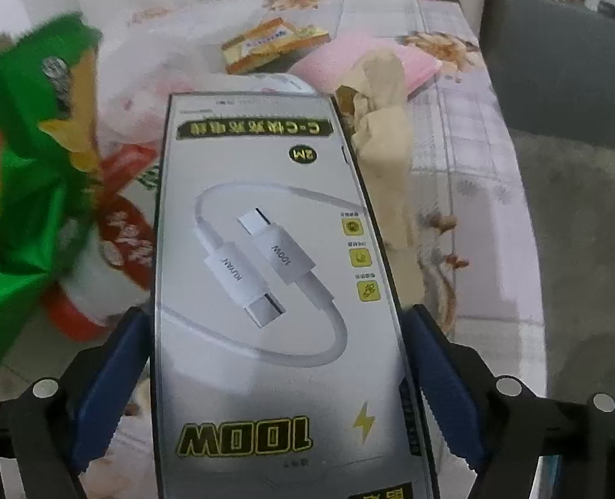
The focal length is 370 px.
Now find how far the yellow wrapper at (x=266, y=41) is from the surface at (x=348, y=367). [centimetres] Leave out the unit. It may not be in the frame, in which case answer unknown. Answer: 33.7
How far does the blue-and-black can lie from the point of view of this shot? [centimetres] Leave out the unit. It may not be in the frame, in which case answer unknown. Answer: unknown
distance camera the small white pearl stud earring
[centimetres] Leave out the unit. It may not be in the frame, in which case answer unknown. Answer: unknown
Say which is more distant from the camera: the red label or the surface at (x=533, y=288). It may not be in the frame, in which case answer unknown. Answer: surface at (x=533, y=288)
